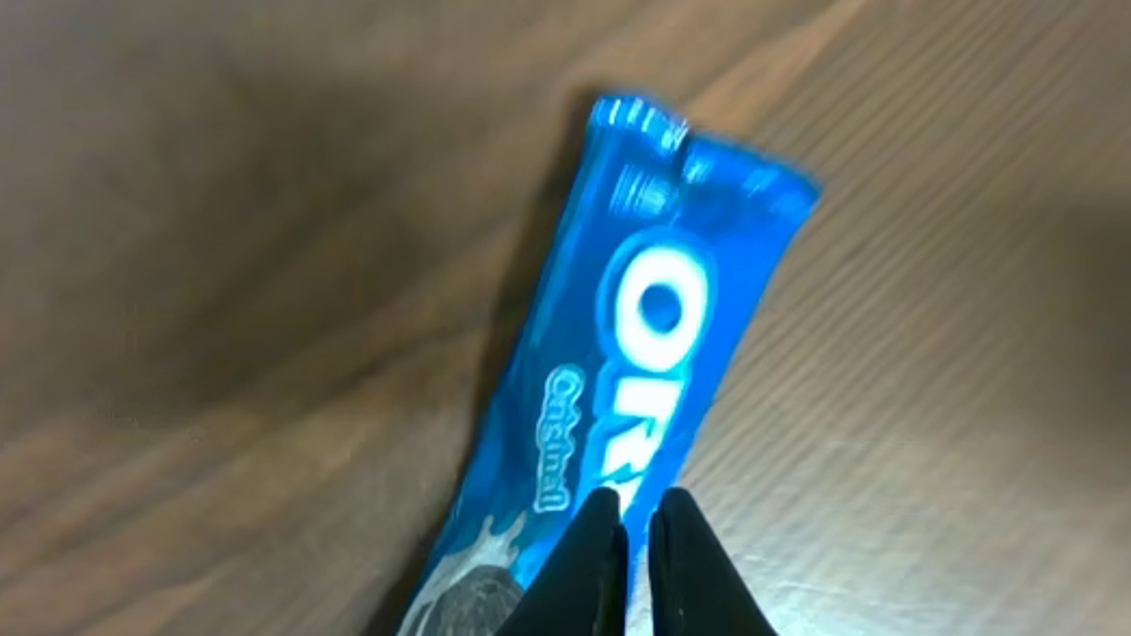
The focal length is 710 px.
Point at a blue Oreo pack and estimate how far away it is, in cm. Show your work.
Location: (686, 213)
Edge pixels: (505, 378), (689, 447)
Apparent size = √((689 - 505)² + (447 - 378)²) = 197 px
Real size ≈ 4.7 cm
Distance from the camera = focal length · real size / apparent size = 710 · 4.7 / 197 = 16.9 cm
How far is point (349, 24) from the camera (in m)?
0.197
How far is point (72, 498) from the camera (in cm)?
16.9
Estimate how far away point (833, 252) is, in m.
0.205
